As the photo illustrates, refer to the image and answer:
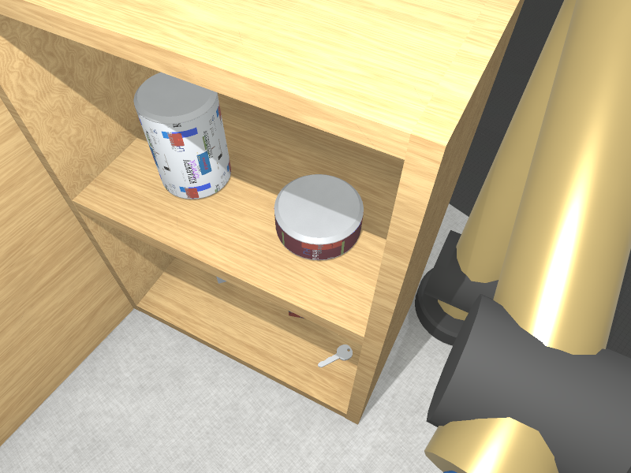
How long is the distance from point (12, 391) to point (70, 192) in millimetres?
260

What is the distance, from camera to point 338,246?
452 mm

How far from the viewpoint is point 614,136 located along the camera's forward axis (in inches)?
11.87

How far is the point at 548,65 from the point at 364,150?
0.194 meters

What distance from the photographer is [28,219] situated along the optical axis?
48.2cm

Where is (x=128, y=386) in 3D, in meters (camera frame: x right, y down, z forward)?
(-0.247, 0.199, 0.649)

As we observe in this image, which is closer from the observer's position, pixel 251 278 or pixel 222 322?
pixel 251 278

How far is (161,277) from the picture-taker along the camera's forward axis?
0.726 m

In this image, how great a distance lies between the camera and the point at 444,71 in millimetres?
260

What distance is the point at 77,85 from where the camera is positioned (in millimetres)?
457

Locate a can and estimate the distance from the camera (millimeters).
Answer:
(184, 135), 435 millimeters

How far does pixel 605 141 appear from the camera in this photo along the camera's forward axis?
0.302m

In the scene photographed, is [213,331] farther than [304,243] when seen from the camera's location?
Yes

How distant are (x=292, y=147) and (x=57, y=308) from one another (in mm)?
334

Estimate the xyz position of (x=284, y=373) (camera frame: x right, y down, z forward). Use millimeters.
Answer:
(-41, 180, 645)

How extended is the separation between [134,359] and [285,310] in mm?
216

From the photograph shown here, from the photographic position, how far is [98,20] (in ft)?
0.929

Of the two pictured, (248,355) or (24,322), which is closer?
(24,322)
